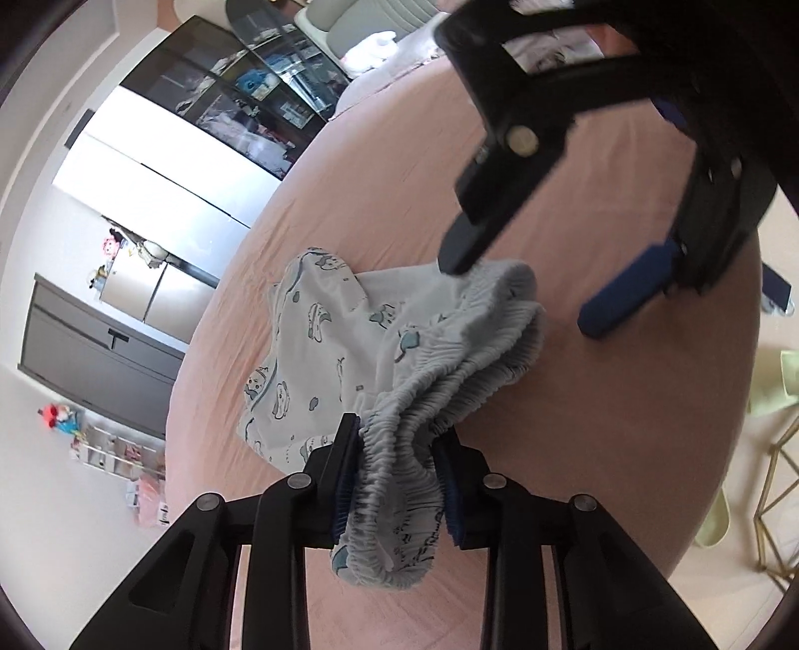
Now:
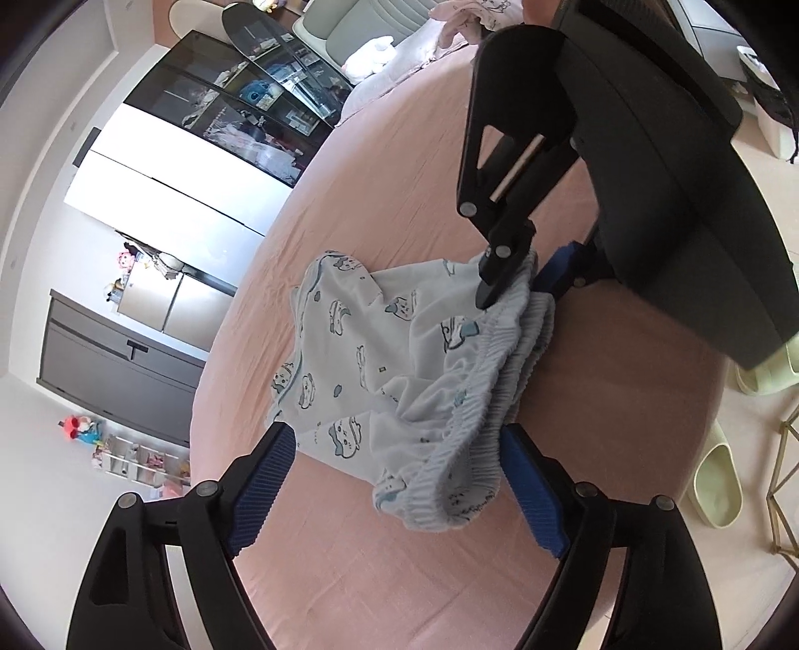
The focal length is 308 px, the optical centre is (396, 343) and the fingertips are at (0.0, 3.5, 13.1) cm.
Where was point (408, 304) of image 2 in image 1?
[396, 313]
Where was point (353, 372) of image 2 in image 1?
[331, 385]
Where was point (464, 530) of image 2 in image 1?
[446, 568]
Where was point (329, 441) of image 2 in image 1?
[301, 461]
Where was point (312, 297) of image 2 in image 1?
[291, 298]
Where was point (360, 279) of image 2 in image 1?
[343, 281]
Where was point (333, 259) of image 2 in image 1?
[315, 256]
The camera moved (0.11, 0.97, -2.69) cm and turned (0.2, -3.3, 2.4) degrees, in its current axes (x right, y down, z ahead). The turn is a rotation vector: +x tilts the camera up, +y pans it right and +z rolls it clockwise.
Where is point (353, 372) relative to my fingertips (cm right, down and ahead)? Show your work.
Same point in image 1: (331, 385)
Lens distortion: small
Without the rotation = (331, 385) rotated by (-0.2, 3.3, -2.4) degrees = (351, 388)
Parallax in y = 388 - 372 = 16 px
Pixels from centre = 388 - 343 = 45 px
Depth = (focal length * move down - pixels from centre * move ahead) / parallax = (308 * 0.97 - 45 * (-2.69)) / 16 = (298.76 - (-121.05)) / 16 = 419.81 / 16 = 26.2 cm
Right of the camera = (x - centre x) * depth / focal length = (353 - 396) * 26.2 / 308 = -3.7 cm
Down from the camera = (y - centre y) * depth / focal length = (372 - 343) * 26.2 / 308 = 2.5 cm
Offset = (right, down, depth) - fingertips = (-3.7, 2.5, 26.2) - (0.0, 3.5, 13.1) = (-3.7, -1.0, 13.1) cm
Between the fingers? no
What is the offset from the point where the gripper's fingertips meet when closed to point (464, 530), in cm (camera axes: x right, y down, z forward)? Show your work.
Same point in image 1: (446, 568)
Lens distortion: too large to triangulate
Depth ~ 15.3 cm
Right of the camera ~ 4.0 cm
Down from the camera ~ 10.9 cm
Offset = (right, down, depth) - fingertips = (4.0, 10.9, 15.3) - (0.0, 3.5, 13.1) = (4.0, 7.4, 2.2) cm
Between the fingers? no
